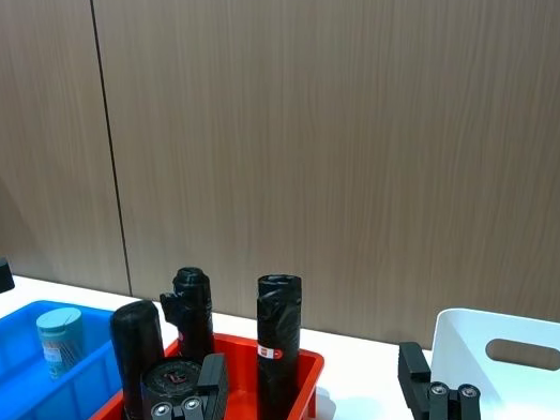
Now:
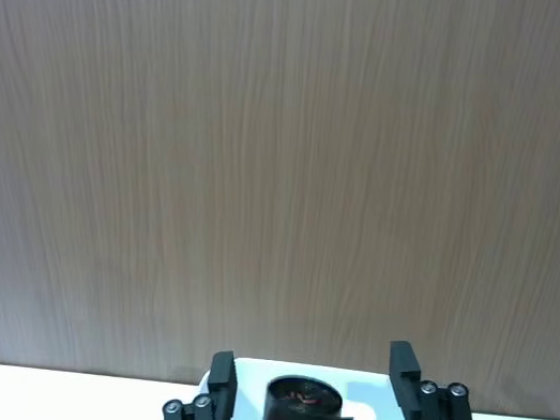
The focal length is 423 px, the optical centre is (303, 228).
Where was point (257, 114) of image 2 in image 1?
[468, 140]
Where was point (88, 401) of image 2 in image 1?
[327, 347]
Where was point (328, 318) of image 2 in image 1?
[514, 294]
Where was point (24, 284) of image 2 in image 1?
[287, 262]
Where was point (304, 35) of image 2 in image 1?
[506, 86]
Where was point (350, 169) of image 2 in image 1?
[538, 178]
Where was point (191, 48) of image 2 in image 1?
[425, 100]
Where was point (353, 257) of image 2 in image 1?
[537, 245]
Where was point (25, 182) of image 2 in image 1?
[301, 191]
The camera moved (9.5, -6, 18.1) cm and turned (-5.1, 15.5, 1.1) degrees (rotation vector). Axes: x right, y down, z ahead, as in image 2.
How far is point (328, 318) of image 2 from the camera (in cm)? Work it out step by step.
Same point in image 1: (514, 294)
Lens distortion: small
Corrected for the turn = (514, 294) rotated by (5.1, -15.5, -1.1) degrees = (385, 249)
Shift in y = 249 - 318 = -69 px
Pixels from centre = 249 - 228 = 21 px
Depth = (focal length · move down - pixels from centre · move ahead) / shift = (423 · (-6) - 21 · 18.1) / (-69) = (-2538 - 380.1) / (-69) = -2918.1 / (-69) = 42.3 cm
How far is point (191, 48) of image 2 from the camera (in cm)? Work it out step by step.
Same point in image 1: (425, 100)
Lens distortion: small
Corrected for the turn = (425, 100) rotated by (5.1, -15.5, -1.1) degrees = (306, 62)
Shift in x = 306 - 191 = 115 px
Pixels from centre = 306 - 303 = 3 px
Depth = (focal length · move right - pixels from centre · move ahead) / shift = (423 · 9.5 - 3 · 18.1) / 115 = (4018.5 - 54.3) / 115 = 3964.2 / 115 = 34.5 cm
